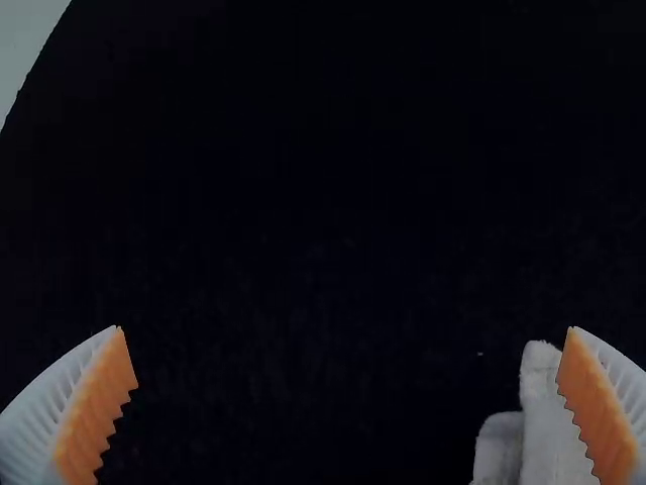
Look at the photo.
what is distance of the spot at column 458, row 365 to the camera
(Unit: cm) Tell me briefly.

About 26.1 cm from the camera.

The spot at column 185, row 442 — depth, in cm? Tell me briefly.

Roughly 23.2 cm.

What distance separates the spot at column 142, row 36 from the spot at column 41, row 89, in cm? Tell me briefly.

Close to 9.6 cm.

